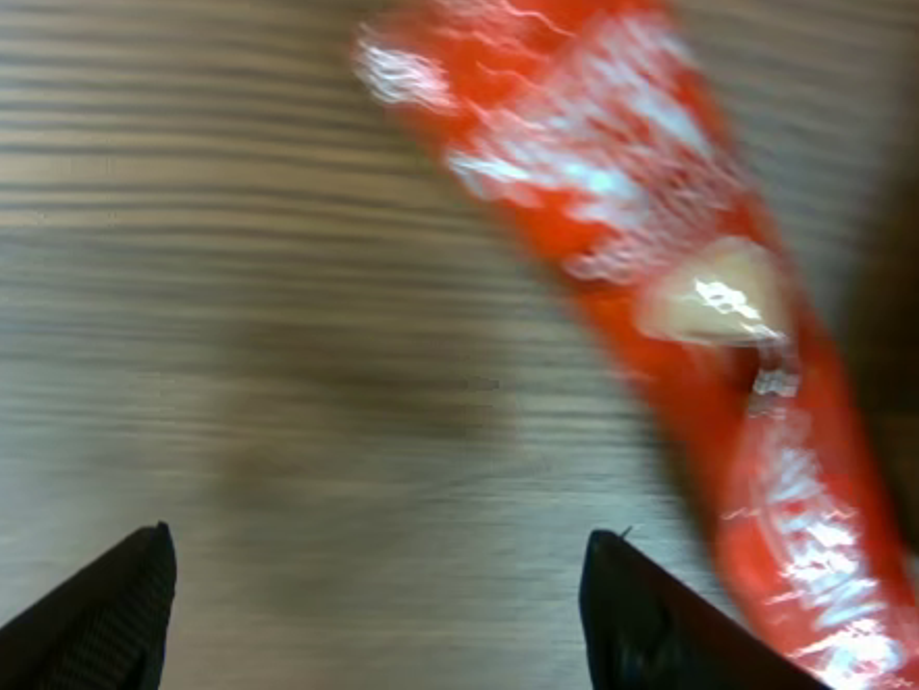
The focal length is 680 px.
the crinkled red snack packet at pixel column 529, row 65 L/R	Right
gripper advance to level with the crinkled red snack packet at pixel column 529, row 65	2.1 cm
